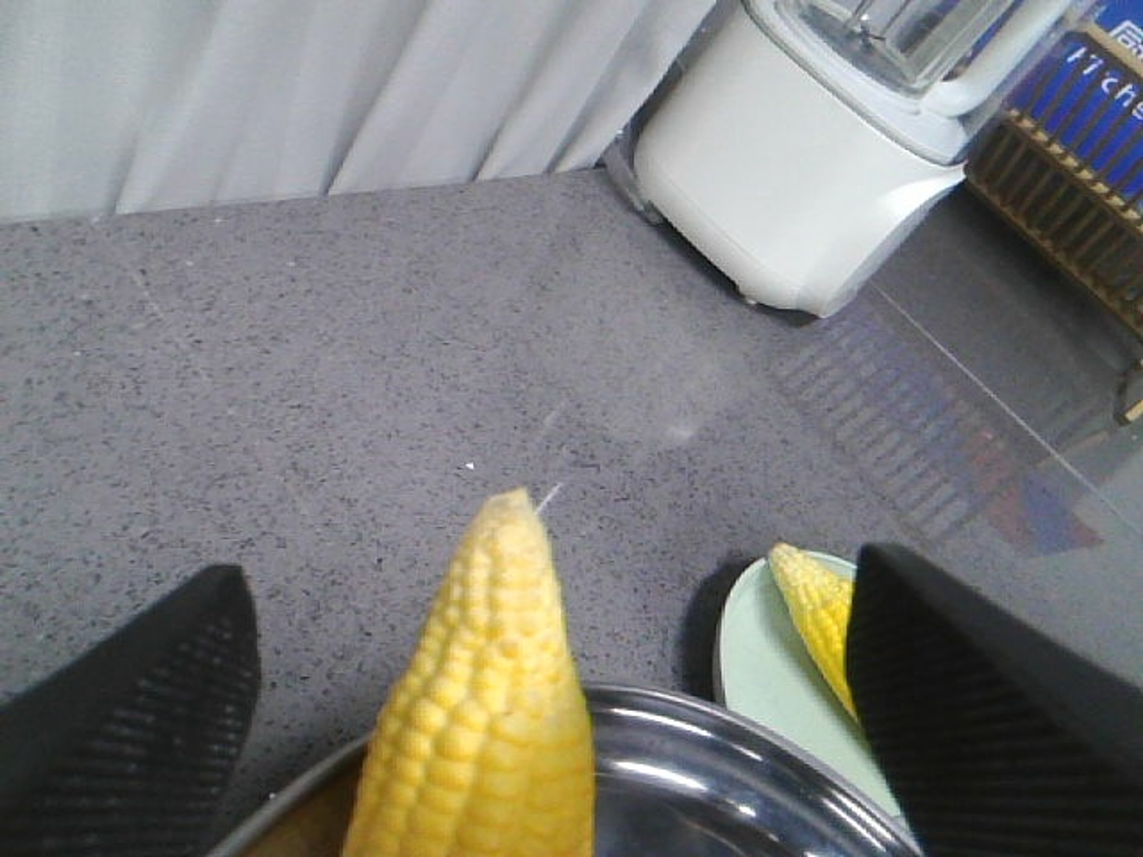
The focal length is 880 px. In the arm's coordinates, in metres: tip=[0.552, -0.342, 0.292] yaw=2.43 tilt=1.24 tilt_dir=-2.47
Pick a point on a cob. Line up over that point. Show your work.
Cob: at (483, 754)
Where the gripper would land: (457, 707)
Offset right in the picture: about 0.006 m
Offset up in the picture: about -0.005 m
Picture right, in the arm's axes = (cos(yaw), sin(yaw)) = (cos(2.43), sin(2.43)) = (-0.757, 0.653)
Picture up, in the arm's axes = (-sin(yaw), cos(yaw)) = (-0.653, -0.757)
Move = offset right * picture right + offset up * picture up = 0.006 * (-0.757, 0.653) + (-0.005) * (-0.653, -0.757) = (-0.001, 0.008) m
Goal = tip + move = (0.552, -0.342) + (-0.001, 0.008) = (0.551, -0.334) m
Length of the move = sqrt((-0.001)^2 + 0.008^2) = 0.008 m
Already lined up (within 0.02 m)? 0.008 < 0.02, so yes
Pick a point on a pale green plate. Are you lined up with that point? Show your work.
Pale green plate: at (768, 679)
Where the gripper would land: (457, 707)
Offset right in the picture: about 0.226 m
Offset up in the picture: about 0.142 m
Picture right, in the arm's axes = (cos(yaw), sin(yaw)) = (cos(2.43), sin(2.43)) = (-0.757, 0.653)
Picture up, in the arm's axes = (-sin(yaw), cos(yaw)) = (-0.653, -0.757)
Move = offset right * picture right + offset up * picture up = 0.226 * (-0.757, 0.653) + 0.142 * (-0.653, -0.757) = (-0.264, 0.040) m
Goal = tip + move = (0.552, -0.342) + (-0.264, 0.040) = (0.288, -0.302) m
Length of the move = sqrt((-0.264)^2 + 0.040^2) = 0.267 m
Lined up (within 0.02 m)? 0.267 >= 0.02, so no
